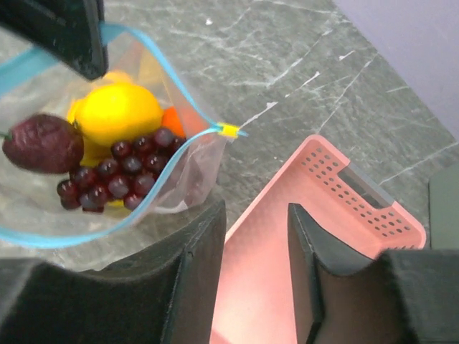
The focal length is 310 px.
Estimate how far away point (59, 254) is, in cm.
34.9
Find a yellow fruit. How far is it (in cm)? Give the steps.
Position in the image: (118, 112)
Edge pixels: (105, 85), (124, 139)
Span in pixels = sqrt((124 - 105)^2 + (139 - 85)^2) = 57 px
Actual span: about 5.8 cm
Depth = focal length * actual span / span in pixels = 310 * 5.8 / 57 = 31.5 cm
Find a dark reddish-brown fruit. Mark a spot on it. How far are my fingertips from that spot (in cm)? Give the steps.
Where the fingertips would meet: at (256, 209), depth: about 14.9 cm
Dark reddish-brown fruit: at (42, 147), depth: about 26.0 cm
Ahead = object depth - fingertip depth = 26.0 - 14.9 = 11.1 cm
Right of the fingertips: about -18.5 cm
Down from the fingertips: about -3.8 cm
Distance = sqrt(ahead^2 + right^2 + down^2) = sqrt(11.1^2 + (-18.5)^2 + (-3.8)^2) = 21.9 cm
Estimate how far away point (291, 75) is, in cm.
53.9
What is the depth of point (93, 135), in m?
0.299
